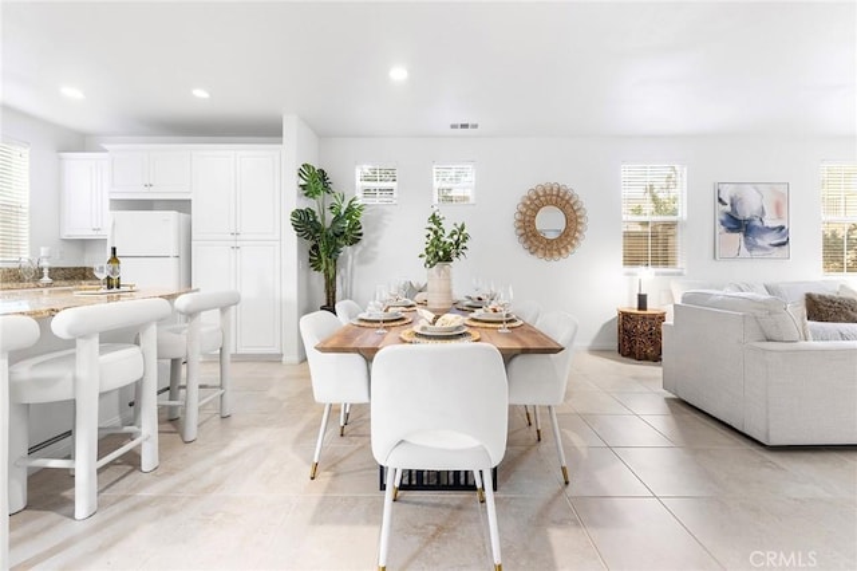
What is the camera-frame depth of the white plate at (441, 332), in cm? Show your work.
Edge pixels: (414, 331), (466, 331)
Physical span parallel to the image plane ~ 24.7 cm
Apparent span = 466 - 414 = 52 px
Focal length ~ 390 px
Distance = focal length * physical span / apparent span = 390 * 24.7 / 52 = 185.2 cm
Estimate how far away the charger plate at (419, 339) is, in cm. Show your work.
Edge pixels: (399, 336), (480, 337)
Physical span parallel to the image plane ~ 36.8 cm
Apparent span = sqrt((480 - 399)**2 + (337 - 336)**2) = 81 px
Distance = focal length * physical span / apparent span = 390 * 36.8 / 81 = 177.2 cm
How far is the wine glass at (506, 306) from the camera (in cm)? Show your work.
Edge pixels: (506, 286), (503, 333)
Physical span parallel to the image plane ~ 27.6 cm
Apparent span = sqrt((506 - 503)**2 + (333 - 286)**2) = 47 px
Distance = focal length * physical span / apparent span = 390 * 27.6 / 47 = 229.0 cm
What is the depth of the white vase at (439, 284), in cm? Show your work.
Edge pixels: (438, 262), (440, 312)
Physical span parallel to the image plane ~ 36.5 cm
Apparent span = sqrt((440 - 438)**2 + (312 - 262)**2) = 50 px
Distance = focal length * physical span / apparent span = 390 * 36.5 / 50 = 284.7 cm
